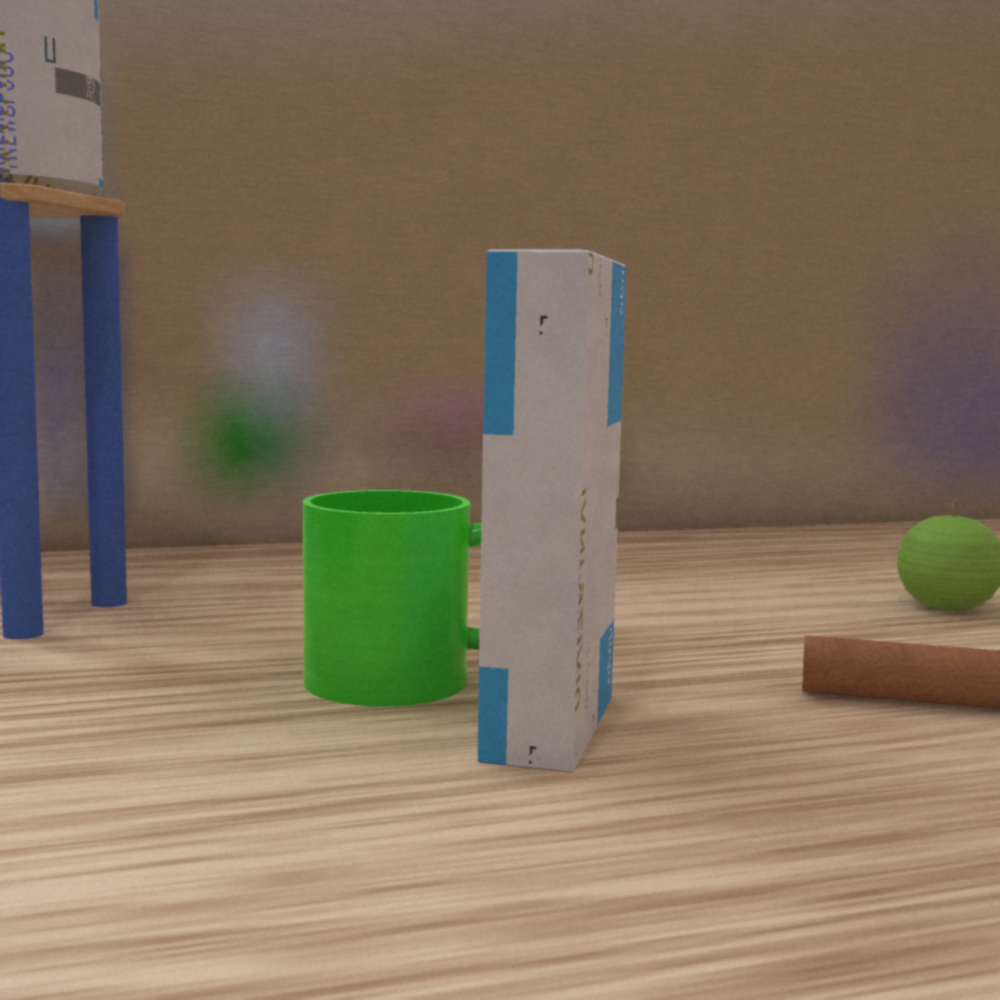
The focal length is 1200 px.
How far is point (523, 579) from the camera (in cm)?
42.5
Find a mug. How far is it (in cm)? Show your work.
Position in the image: (386, 596)
Endpoints: (303, 598), (467, 598)
Span in pixels = 467 - 303 = 164 px
Actual span ~ 7.1 cm
Depth = focal length * actual span / span in pixels = 1200 * 7.1 / 164 = 52.0 cm
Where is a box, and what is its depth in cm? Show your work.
Position in the image: (549, 503)
Endpoints: (547, 769), (556, 250)
Span in pixels = sqrt((556 - 547)**2 + (769 - 250)**2) = 519 px
Actual span ~ 18.4 cm
Depth = focal length * actual span / span in pixels = 1200 * 18.4 / 519 = 42.5 cm
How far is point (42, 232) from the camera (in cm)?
79.5
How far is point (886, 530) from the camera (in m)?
0.99
